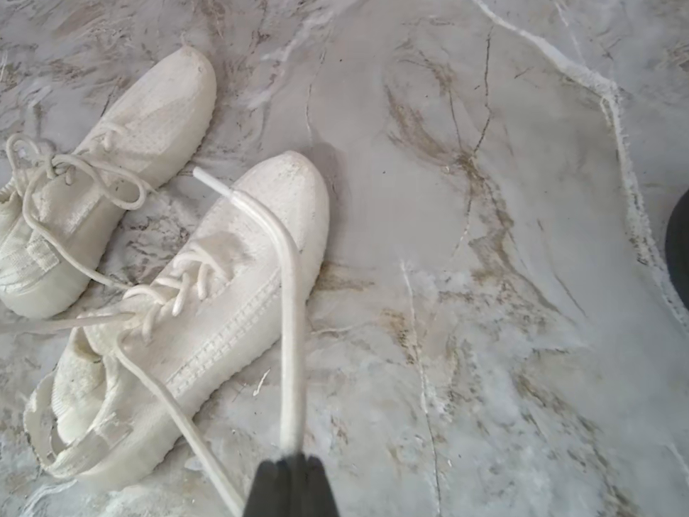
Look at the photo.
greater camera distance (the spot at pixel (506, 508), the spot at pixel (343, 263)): The spot at pixel (343, 263)
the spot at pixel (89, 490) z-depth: 12.4 inches
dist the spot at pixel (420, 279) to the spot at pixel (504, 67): 6.2 inches
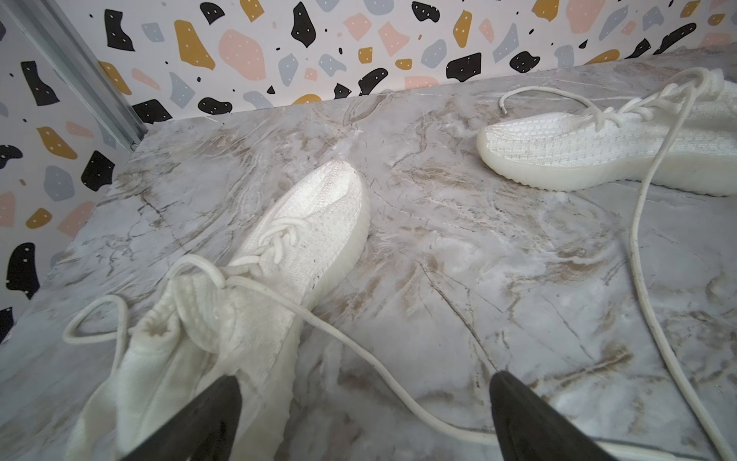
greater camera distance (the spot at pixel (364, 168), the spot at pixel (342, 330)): The spot at pixel (364, 168)
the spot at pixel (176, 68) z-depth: 14.1 inches
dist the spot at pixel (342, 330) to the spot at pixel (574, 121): 10.6 inches
